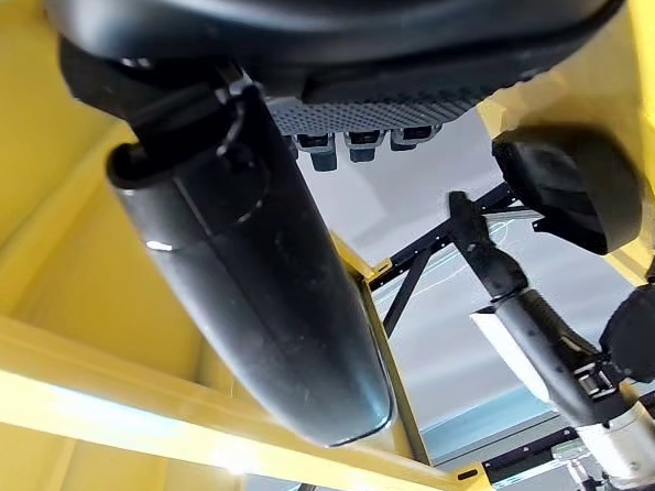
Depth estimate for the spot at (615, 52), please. 20.5 cm
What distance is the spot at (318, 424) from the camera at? 9.3 cm
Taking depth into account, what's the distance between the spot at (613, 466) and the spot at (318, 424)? 34.4 cm
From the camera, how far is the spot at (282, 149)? 6.2 cm
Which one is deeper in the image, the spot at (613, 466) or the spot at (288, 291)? the spot at (613, 466)
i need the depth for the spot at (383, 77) 6.2 cm
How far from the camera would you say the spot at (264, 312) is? 8.2 cm
